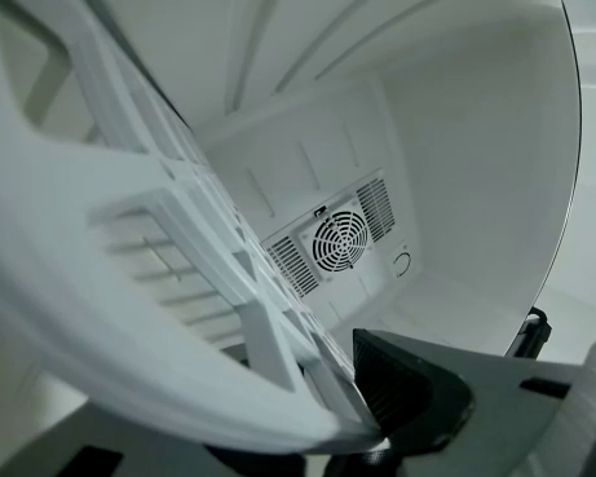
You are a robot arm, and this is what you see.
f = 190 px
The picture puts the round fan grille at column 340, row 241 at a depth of 24 centimetres.
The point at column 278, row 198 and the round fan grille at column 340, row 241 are 10 centimetres apart.
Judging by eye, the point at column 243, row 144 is 17 centimetres from the camera.
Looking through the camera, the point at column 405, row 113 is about 18 centimetres away.
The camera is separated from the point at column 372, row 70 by 16 centimetres.
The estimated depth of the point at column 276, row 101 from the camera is 16 centimetres.
